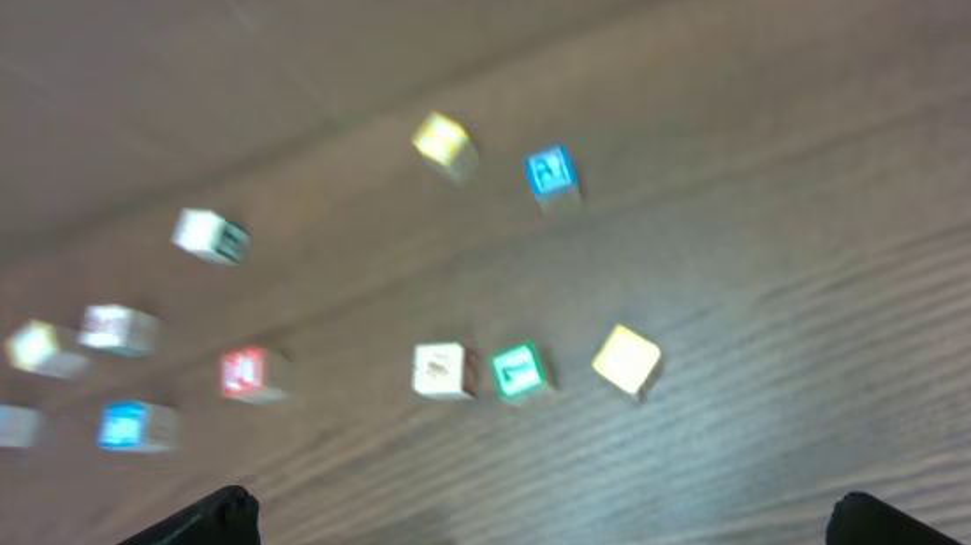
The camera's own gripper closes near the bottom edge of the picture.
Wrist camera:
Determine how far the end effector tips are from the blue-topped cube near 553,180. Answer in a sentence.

The distance separating the blue-topped cube near 553,180 from the fingertips is 31.7 centimeters.

